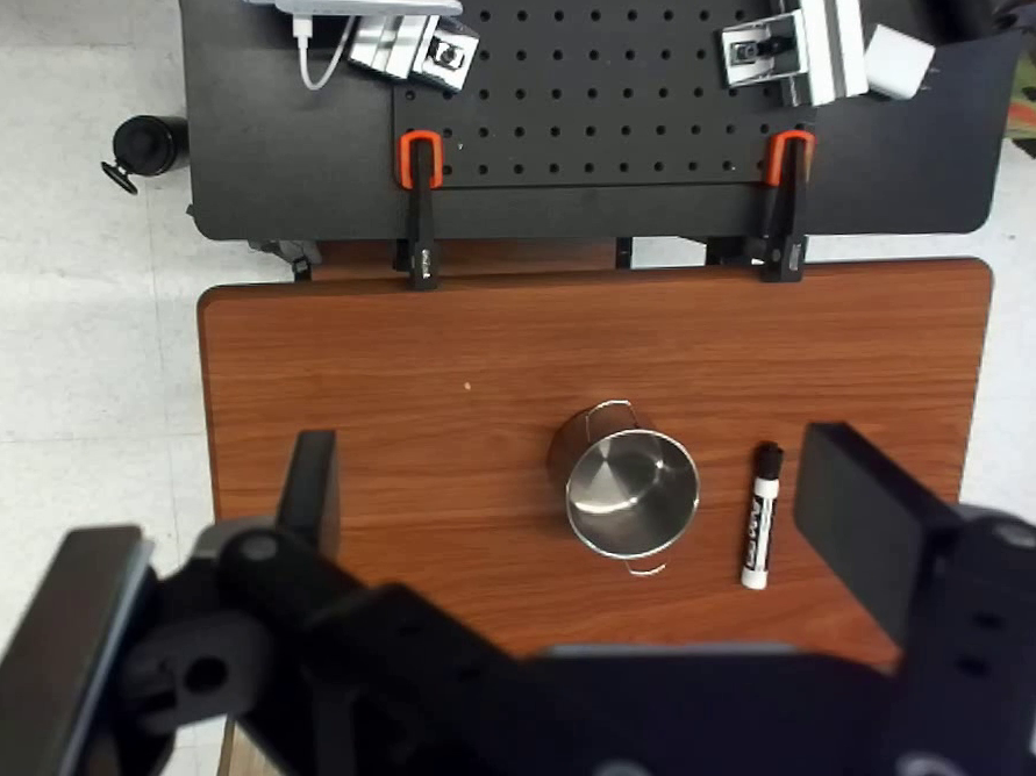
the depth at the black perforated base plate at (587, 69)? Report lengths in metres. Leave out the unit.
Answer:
0.60
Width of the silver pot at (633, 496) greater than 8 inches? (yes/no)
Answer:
No
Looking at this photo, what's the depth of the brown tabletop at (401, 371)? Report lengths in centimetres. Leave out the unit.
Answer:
64
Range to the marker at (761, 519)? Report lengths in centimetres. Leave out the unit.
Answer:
69
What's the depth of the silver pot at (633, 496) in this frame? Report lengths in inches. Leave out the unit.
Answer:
26
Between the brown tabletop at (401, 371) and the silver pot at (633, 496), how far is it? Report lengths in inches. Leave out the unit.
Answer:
8
